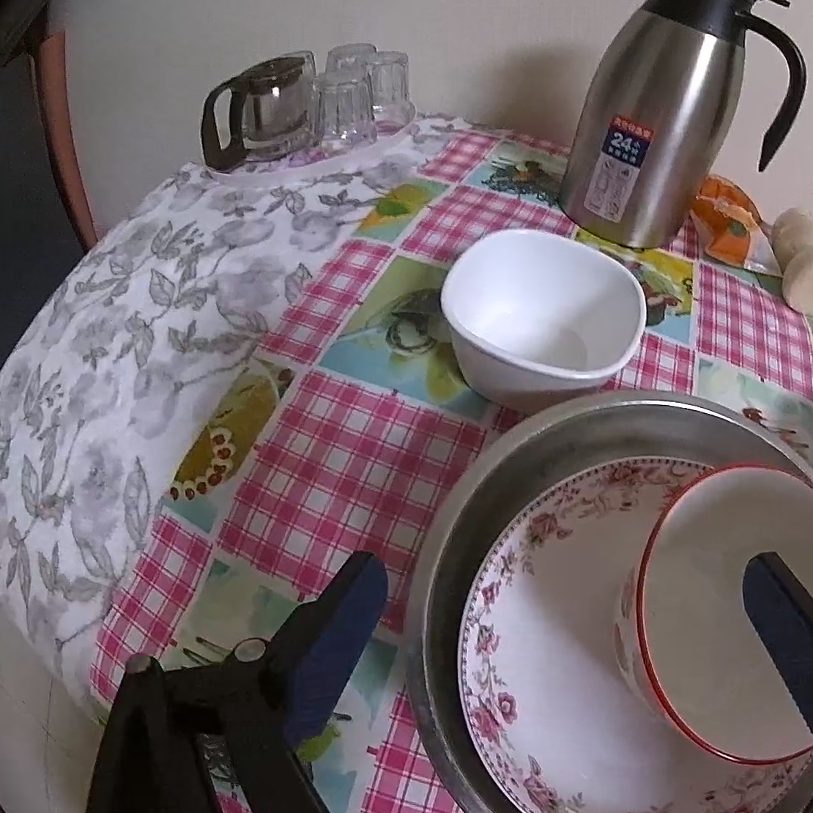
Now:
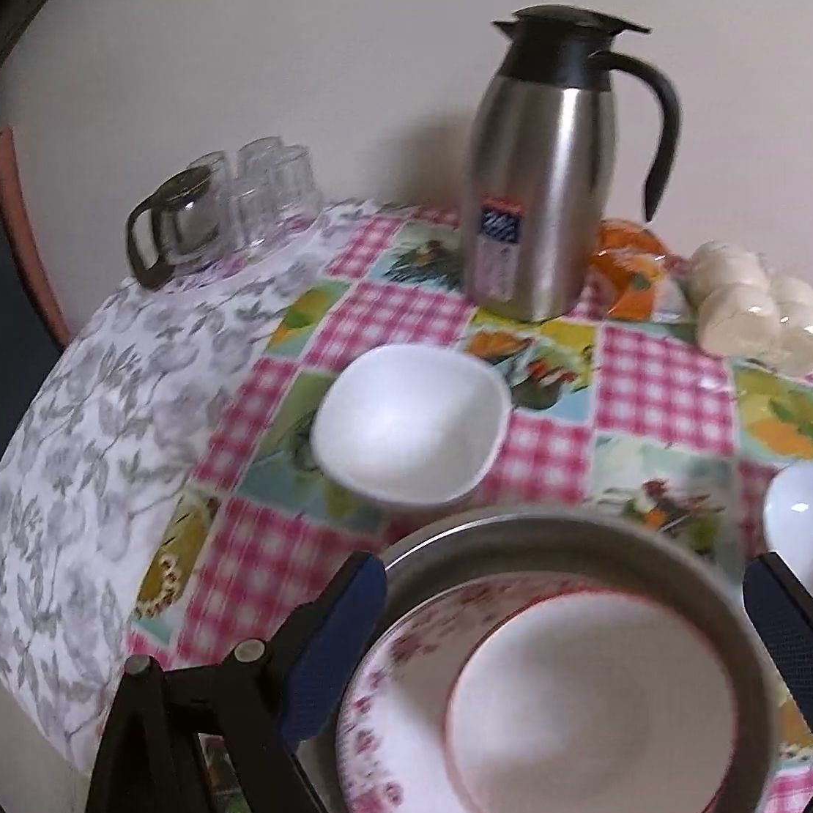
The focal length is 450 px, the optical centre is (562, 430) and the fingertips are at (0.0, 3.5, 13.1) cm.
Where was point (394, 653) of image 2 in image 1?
[530, 534]
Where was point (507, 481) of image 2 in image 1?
[620, 385]
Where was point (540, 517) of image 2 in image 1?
[681, 407]
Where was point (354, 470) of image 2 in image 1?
[491, 336]
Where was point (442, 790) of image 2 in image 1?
[562, 705]
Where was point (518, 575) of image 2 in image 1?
[663, 460]
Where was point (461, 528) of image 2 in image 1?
[607, 405]
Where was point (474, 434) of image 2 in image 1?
[610, 324]
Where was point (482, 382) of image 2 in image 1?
[615, 278]
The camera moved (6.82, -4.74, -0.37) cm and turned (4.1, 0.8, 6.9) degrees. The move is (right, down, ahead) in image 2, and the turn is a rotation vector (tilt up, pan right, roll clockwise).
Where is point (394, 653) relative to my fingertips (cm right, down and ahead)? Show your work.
Same point in image 1: (530, 534)
Lens distortion: too large to triangulate
Estimated depth: about 18.0 cm
Right of the camera: about -7.8 cm
Down from the camera: about 10.3 cm
From the fingertips = (right, down, depth) - fingertips = (-7.8, 10.3, 18.0) - (0.0, 3.5, 13.1) = (-7.8, 6.8, 4.9) cm
Between the fingers? no
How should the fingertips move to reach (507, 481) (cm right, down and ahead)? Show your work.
Same point in image 1: (620, 385)
Lens distortion: small
Without the rotation = (620, 385) rotated by (-4.1, -0.8, -6.9) degrees = (610, 411)
Disparity in x = 610 - 507 = 103 px
Pixels from centre = 610 - 562 = 48 px
Depth = (focal length * move right - pixels from centre * move ahead) / disparity = (450 * 6.82 - 48 * (-0.37)) / 103 = (3069 - (-17.76)) / 103 = 3086.76 / 103 = 30.0 cm
Right of the camera = (x - centre x) * depth / focal length = (507 - 562) * 30.0 / 450 = -3.7 cm
Down from the camera = (y - centre y) * depth / focal length = (481 - 430) * 30.0 / 450 = 3.4 cm
From the fingertips = (right, down, depth) - fingertips = (-3.7, 3.4, 30.0) - (0.0, 3.5, 13.1) = (-3.7, -0.1, 16.9) cm
Between the fingers? no
